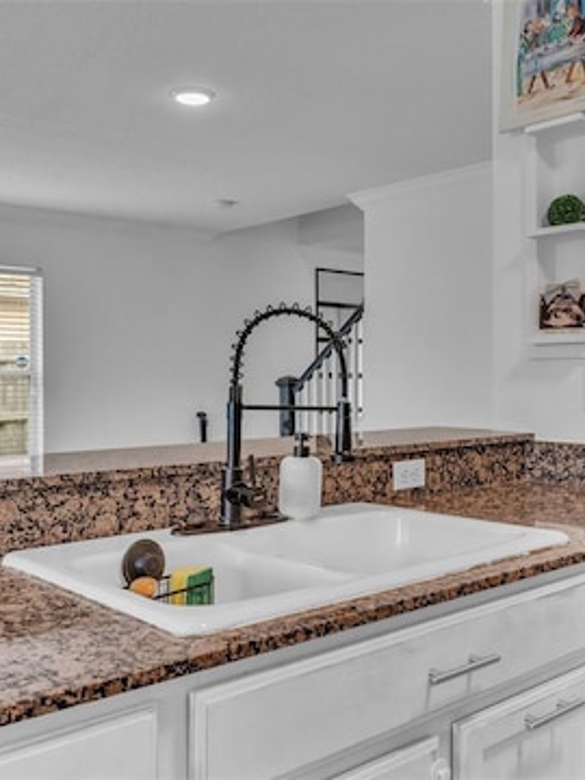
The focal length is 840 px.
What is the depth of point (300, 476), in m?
1.73
